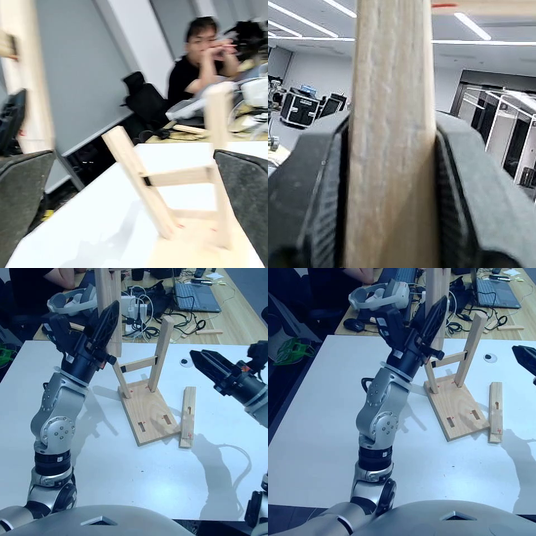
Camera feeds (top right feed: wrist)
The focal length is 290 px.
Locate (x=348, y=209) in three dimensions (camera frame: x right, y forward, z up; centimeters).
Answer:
(-1.3, 7.1, -1.8)

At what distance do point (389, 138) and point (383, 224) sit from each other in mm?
21

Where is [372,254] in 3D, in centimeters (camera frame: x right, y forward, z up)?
(-0.7, 7.1, -2.8)

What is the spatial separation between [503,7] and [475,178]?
9.5cm

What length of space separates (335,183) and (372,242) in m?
0.02

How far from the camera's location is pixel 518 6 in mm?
127

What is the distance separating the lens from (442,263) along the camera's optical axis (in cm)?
7.1

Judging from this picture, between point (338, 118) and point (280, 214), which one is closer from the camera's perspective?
point (280, 214)

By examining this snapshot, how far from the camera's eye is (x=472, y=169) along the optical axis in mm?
64

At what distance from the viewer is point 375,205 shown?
7.2cm

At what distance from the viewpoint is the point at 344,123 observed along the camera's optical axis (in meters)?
0.08

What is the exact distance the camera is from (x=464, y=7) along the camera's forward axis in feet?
0.41

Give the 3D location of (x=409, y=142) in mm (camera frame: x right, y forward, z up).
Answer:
(2, 76, -2)

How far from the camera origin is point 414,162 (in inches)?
2.95

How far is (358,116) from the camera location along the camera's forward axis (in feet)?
0.25

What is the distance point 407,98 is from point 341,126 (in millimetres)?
19

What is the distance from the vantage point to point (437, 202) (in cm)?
7.2

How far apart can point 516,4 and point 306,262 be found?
12.6cm
